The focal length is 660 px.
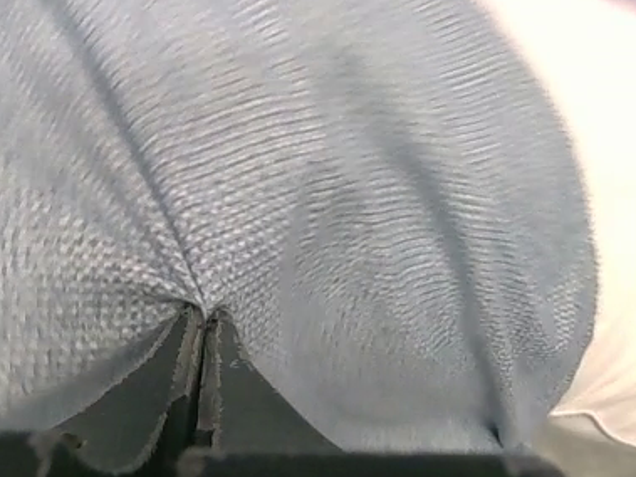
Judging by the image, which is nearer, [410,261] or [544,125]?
[410,261]

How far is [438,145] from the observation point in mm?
212

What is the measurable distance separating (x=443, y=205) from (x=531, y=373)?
0.073 metres

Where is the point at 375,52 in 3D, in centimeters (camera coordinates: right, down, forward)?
(1.7, -5.7, 20.7)

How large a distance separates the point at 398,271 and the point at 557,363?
3.40 inches

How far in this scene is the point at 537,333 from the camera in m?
0.236

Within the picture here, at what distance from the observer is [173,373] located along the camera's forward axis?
10.1cm

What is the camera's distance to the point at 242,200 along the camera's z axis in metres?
0.162

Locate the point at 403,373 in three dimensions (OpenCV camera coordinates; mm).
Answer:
(26, 42, 206)

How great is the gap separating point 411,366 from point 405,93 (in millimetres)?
85

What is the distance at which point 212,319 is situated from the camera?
13.6cm

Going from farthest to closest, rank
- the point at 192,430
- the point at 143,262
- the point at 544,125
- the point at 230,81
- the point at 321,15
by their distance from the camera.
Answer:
the point at 544,125 → the point at 321,15 → the point at 230,81 → the point at 143,262 → the point at 192,430

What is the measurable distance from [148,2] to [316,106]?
2.07 inches

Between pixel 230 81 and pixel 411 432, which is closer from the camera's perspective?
pixel 230 81

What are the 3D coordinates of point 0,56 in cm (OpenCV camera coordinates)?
(-7.4, -4.3, 14.6)

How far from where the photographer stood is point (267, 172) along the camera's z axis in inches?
6.61

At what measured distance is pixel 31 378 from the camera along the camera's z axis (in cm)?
13.1

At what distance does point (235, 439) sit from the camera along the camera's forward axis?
0.251 ft

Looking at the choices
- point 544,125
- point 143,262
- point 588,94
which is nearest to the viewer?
point 143,262

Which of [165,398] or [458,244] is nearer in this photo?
[165,398]

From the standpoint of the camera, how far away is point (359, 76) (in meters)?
0.200

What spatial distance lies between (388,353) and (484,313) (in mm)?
38

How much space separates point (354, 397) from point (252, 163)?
77mm
